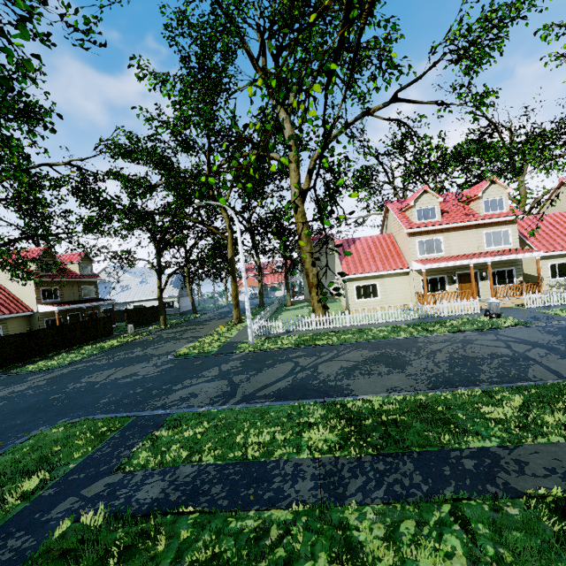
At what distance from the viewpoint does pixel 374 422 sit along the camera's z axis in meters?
6.91

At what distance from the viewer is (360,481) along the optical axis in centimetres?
496

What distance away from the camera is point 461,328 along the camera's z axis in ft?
49.7

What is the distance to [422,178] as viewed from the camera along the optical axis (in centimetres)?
3850

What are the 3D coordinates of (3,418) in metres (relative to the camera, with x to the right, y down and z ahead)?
(-10.00, 4.85, 10.11)

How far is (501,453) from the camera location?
525cm

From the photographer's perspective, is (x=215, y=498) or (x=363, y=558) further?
(x=215, y=498)

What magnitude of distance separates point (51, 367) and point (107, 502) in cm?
1677

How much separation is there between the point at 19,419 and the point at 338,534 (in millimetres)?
11595

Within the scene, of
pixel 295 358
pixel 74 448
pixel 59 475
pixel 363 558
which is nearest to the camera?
pixel 363 558

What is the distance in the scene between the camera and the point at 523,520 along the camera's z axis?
3.84 meters

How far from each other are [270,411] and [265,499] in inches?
135

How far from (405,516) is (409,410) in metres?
3.51

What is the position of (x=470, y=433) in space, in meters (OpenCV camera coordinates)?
(3.91, 3.13, 5.88)

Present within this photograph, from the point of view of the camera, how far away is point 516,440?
5.52 meters

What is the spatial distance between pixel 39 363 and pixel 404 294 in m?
27.0

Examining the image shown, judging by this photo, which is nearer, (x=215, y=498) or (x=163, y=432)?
(x=215, y=498)

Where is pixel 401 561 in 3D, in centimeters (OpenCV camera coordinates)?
(144, 339, 345)

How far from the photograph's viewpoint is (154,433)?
770cm

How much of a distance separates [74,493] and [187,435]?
241 centimetres

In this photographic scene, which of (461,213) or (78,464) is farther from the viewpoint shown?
(461,213)

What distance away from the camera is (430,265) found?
2017 centimetres

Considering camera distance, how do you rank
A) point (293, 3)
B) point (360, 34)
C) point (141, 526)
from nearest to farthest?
point (360, 34) → point (141, 526) → point (293, 3)
